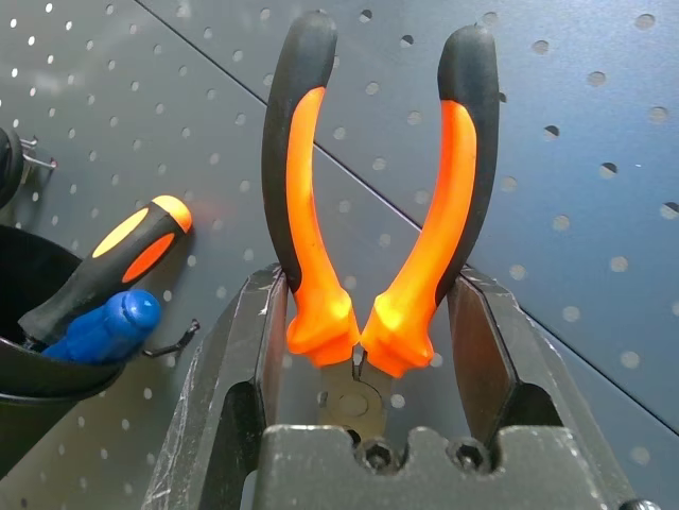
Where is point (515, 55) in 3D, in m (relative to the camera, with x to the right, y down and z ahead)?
(0.075, -0.083, 0.170)

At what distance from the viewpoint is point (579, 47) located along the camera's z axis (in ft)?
0.53

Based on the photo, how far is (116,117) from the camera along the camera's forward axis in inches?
9.70

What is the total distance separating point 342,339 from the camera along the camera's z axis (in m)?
0.13

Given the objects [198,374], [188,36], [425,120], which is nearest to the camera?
[198,374]

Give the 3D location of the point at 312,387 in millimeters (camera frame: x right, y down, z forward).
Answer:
(-9, 58, 190)

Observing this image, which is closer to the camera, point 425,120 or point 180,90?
point 425,120

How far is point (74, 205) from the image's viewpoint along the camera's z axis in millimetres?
255

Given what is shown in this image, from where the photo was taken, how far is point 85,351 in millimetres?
144

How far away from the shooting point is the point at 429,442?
0.218 feet

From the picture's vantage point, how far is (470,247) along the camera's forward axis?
11.8 cm

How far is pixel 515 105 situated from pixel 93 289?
7.56 inches

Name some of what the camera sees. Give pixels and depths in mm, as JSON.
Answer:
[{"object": "orange-and-black-handled pliers", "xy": [307, 218], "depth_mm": 115}]

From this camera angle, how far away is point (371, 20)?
19.1 cm

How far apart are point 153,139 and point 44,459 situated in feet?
0.67

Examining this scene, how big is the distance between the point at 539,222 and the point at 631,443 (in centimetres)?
8.3

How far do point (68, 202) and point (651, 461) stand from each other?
12.32 inches

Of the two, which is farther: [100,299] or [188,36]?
[188,36]
